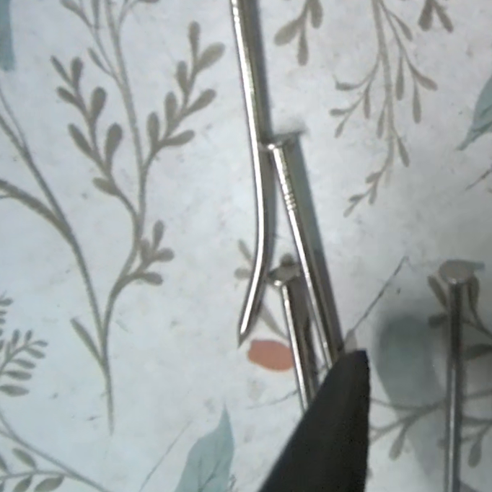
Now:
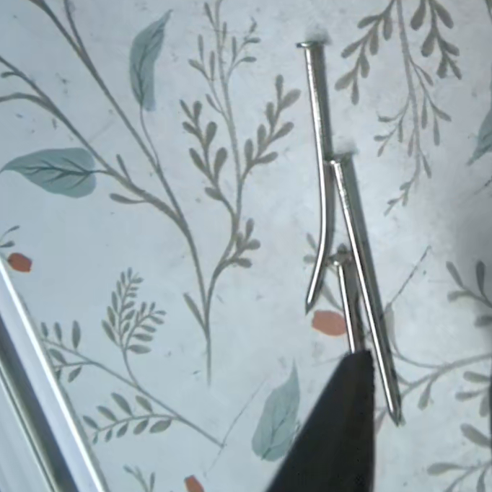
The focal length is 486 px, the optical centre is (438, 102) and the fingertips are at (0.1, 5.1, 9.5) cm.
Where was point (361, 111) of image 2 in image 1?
[312, 75]
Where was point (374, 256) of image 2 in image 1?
[330, 270]
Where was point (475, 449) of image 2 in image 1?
out of view
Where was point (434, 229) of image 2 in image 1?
[412, 235]
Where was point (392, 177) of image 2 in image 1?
[355, 165]
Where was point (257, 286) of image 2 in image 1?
[172, 309]
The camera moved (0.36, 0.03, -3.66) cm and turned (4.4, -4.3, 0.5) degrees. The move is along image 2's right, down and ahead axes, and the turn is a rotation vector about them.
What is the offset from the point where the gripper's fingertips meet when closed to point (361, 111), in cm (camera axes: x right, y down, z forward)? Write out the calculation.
Same point in image 1: (312, 75)
Lens distortion: small
Without the rotation = (312, 75) rotated by (-4.4, 4.3, -0.5) degrees = (350, 113)
Disparity in x = 350 - 361 = -11 px
Pixels from centre = 350 - 438 = -88 px
Depth = (focal length × move right - pixels from centre × move ahead) / disparity = (486 × 0.36 - (-88) × (-3.66)) / (-11) = (174.96 - 322.08) / (-11) = -147.12 / (-11) = 13.4 cm
Right of the camera = (x - centre x) × depth / focal length = (361 - 438) × 13.4 / 486 = -2.1 cm
Down from the camera = (y - centre y) × depth / focal length = (111 - 102) × 13.4 / 486 = 0.2 cm
Offset = (right, down, depth) - fingertips = (-2.1, 0.2, 13.4) - (0.1, 5.1, 9.5) = (-2.2, -4.9, 3.9) cm
If I closed now, would that point be between the fingertips? no
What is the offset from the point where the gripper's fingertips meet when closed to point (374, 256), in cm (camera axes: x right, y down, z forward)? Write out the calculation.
Same point in image 1: (330, 270)
Lens distortion: small
Without the rotation = (330, 270) rotated by (-4.4, 4.3, -0.5) degrees = (367, 311)
Disparity in y = 311 - 256 = 55 px
Pixels from centre = 311 - 102 = 209 px
Depth = (focal length × move down - pixels from centre × move ahead) / disparity = (486 × 0.03 - 209 × (-3.66)) / 55 = (14.58 - (-764.94)) / 55 = 779.52 / 55 = 14.2 cm
Right of the camera ≈ -1.9 cm
Down from the camera ≈ 4.2 cm
Offset = (right, down, depth) - fingertips = (-1.9, 4.2, 14.2) - (0.1, 5.1, 9.5) = (-2.0, -0.9, 4.7) cm
If I closed now, would that point be between the fingertips? no
